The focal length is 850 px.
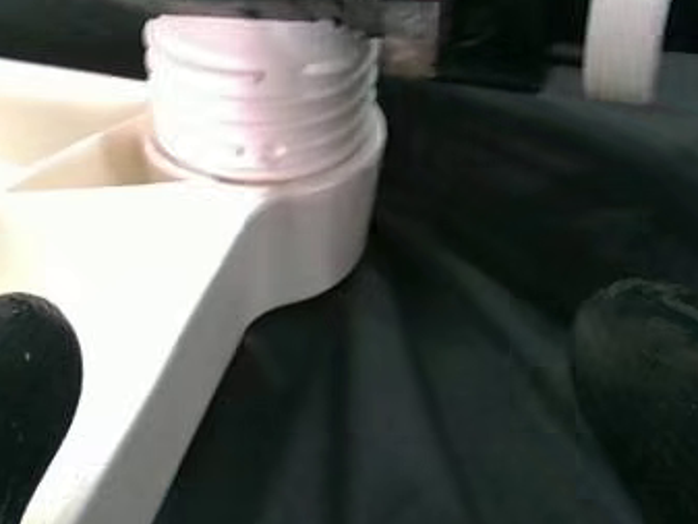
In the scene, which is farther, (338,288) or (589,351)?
(338,288)

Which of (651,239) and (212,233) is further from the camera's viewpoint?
(651,239)

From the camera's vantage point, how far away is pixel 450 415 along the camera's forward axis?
19.0 centimetres

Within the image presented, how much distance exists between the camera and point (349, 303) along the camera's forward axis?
0.704 feet

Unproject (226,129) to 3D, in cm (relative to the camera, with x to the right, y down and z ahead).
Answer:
(-2.5, -2.8, 17.4)

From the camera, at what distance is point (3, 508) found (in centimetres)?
7.5

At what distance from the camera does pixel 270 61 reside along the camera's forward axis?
16.2 centimetres

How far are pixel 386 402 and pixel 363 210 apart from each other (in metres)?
0.05

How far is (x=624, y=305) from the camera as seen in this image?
0.10 metres

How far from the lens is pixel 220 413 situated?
0.18 metres

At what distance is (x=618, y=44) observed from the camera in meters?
0.13

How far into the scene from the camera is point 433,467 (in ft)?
0.59

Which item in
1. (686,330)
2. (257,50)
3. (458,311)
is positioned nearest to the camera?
(686,330)

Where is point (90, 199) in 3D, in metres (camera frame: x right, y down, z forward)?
(-0.055, -0.013, 0.173)

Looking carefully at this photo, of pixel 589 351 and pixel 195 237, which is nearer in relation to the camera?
pixel 589 351

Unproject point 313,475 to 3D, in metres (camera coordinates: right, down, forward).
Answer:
(-0.007, 0.044, 0.175)

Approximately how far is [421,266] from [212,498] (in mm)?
92

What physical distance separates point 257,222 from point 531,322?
77 millimetres

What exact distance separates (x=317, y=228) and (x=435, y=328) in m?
0.04

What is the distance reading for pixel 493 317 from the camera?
0.710 ft

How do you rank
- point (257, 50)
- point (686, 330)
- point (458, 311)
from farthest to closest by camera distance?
point (458, 311) > point (257, 50) > point (686, 330)

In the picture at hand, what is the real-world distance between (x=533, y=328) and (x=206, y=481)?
0.09 m

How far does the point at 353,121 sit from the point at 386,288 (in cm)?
5.1
